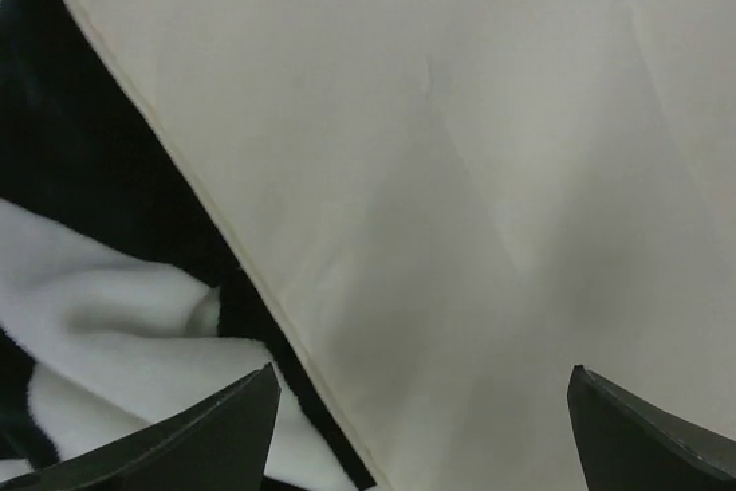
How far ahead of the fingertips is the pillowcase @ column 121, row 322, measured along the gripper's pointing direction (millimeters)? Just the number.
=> 43
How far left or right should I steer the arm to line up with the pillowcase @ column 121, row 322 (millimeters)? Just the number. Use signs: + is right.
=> -112
